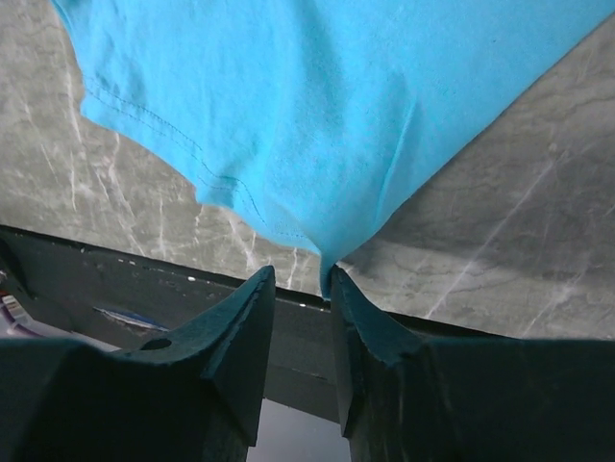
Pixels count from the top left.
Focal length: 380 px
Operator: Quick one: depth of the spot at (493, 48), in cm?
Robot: 10.8 cm.
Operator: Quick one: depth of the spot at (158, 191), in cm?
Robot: 20.8 cm.
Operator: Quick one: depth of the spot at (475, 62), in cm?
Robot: 11.1 cm.
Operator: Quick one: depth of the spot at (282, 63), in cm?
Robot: 13.4 cm.
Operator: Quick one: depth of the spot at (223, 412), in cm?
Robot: 7.0 cm.
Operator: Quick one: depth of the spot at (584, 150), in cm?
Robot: 11.5 cm.
